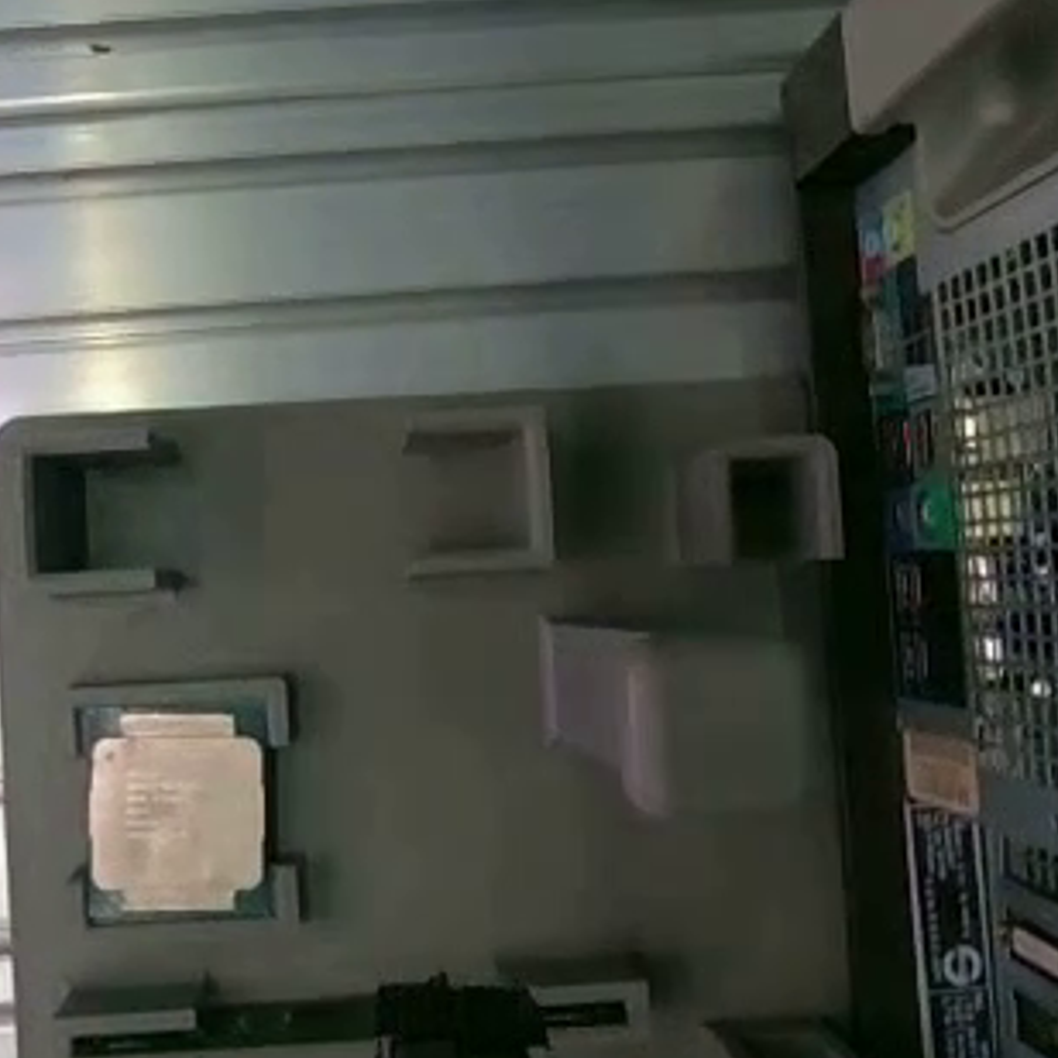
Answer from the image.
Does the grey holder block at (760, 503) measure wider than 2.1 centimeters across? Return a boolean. True
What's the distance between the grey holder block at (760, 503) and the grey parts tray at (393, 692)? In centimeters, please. 10.7 centimeters
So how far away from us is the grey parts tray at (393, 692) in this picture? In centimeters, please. 35.4 centimeters
